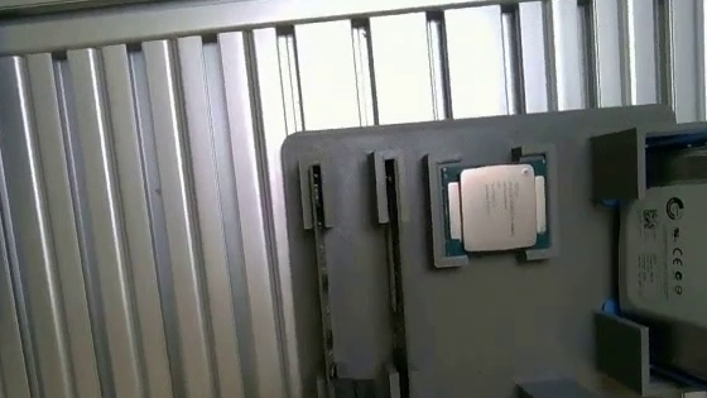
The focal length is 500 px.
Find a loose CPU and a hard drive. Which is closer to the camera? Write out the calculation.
Loose CPU: pixel (496, 209), depth ≈ 24.9 cm
Hard drive: pixel (672, 257), depth ≈ 22.0 cm
Depths: 22.0 < 24.9
Answer: hard drive
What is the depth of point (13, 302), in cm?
27.6
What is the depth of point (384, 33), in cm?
26.3
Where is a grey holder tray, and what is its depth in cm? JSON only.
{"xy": [491, 322], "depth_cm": 26.7}
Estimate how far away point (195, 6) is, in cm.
26.3
